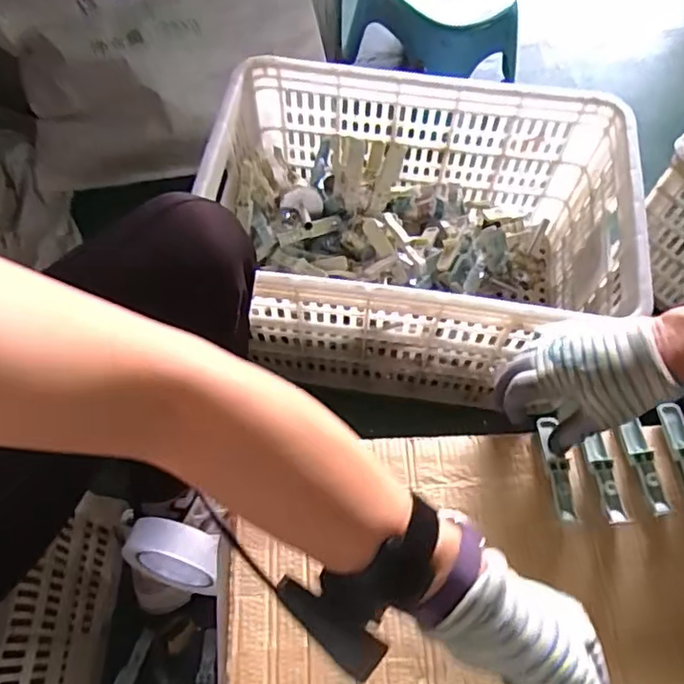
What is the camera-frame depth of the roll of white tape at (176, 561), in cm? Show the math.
Edge pixels: (125, 540), (217, 570)
Real size across the line of sight ≈ 9.8 cm
Size in pixels = √((217 − 125)² + (570 − 540)²) = 97 px
Focal length ≈ 610 px
Depth = focal length × real size ÷ size in pixels = 610 × 9.8 ÷ 97 = 61.6 cm
